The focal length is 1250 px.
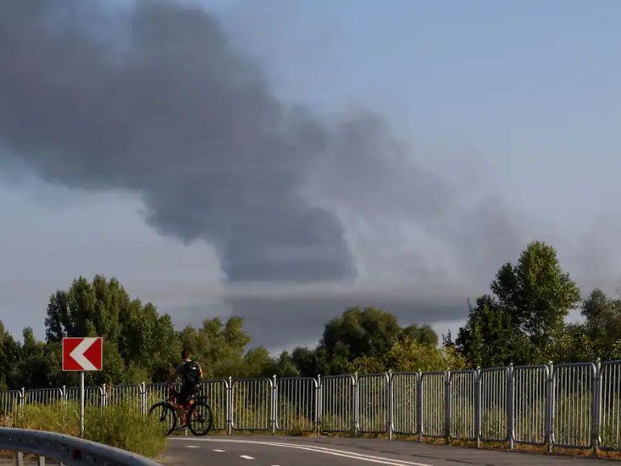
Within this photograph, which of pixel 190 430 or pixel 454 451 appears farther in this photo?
pixel 190 430

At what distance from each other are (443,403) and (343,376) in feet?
15.1

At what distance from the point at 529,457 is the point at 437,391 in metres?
6.61

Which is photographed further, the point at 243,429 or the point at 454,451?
the point at 243,429

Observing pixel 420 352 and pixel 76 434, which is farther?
pixel 420 352

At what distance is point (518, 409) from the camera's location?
964 inches

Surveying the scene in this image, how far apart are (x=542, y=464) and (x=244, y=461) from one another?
184 inches

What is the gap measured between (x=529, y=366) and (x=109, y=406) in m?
8.23

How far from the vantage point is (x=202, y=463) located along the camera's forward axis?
1953 centimetres

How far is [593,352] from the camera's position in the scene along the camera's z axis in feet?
249

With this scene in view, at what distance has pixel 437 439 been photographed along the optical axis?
27.7 meters

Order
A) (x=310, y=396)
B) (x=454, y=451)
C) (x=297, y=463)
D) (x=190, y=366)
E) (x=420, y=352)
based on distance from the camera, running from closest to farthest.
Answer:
1. (x=297, y=463)
2. (x=454, y=451)
3. (x=190, y=366)
4. (x=310, y=396)
5. (x=420, y=352)

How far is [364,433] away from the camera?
30637mm

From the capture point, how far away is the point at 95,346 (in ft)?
73.8

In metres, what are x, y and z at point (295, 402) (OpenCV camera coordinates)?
(-0.41, 4.53, 33.41)

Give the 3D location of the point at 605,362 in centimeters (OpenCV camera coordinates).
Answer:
(511, 224, 2184)

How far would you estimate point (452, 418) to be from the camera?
2715cm

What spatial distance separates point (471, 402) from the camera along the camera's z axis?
26485 millimetres

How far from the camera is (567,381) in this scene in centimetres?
2300

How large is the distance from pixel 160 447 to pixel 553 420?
7222 mm

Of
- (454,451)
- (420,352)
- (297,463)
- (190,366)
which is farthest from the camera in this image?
(420,352)

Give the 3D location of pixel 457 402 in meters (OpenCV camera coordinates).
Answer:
(3.16, 3.64, 27.06)

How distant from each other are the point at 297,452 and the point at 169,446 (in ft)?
11.4
